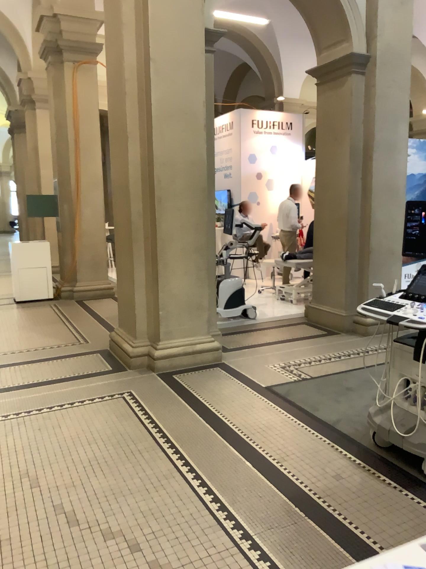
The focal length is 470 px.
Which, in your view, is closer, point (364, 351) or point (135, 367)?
point (135, 367)

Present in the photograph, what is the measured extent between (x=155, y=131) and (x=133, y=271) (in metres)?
1.36

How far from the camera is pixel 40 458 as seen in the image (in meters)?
2.97

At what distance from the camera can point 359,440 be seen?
3131 mm

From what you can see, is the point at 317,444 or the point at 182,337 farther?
the point at 182,337

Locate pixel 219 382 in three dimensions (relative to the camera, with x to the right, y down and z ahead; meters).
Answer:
(0.05, 0.87, 4.18)

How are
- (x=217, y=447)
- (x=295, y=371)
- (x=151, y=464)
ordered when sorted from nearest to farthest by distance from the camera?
(x=151, y=464), (x=217, y=447), (x=295, y=371)

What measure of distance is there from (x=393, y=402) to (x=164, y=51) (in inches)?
136

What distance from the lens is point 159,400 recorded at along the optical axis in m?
3.82

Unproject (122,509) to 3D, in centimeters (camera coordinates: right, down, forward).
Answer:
(-48, 117, 246)

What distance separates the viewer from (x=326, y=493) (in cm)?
255

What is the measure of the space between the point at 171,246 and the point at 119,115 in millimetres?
1355

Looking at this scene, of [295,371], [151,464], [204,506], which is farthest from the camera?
[295,371]

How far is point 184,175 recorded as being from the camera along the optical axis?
445 cm

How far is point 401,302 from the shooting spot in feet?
9.06

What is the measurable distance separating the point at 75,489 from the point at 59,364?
2163 mm

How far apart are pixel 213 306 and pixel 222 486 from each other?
7.73 ft

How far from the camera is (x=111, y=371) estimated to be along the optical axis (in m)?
4.49

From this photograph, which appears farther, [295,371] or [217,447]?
[295,371]

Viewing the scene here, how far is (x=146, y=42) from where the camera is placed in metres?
4.16

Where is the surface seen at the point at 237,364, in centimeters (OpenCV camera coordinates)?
(23, 79, 461)

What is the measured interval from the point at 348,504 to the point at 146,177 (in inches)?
122

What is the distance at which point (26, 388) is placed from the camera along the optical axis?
13.4 feet
